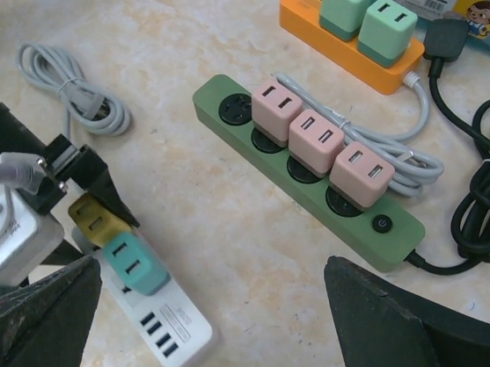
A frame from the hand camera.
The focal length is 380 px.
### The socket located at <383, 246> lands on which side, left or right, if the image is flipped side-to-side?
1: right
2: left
2

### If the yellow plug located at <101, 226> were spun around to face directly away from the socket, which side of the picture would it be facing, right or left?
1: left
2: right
1

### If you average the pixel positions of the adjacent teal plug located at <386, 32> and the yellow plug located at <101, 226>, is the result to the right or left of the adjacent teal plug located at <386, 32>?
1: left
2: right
1

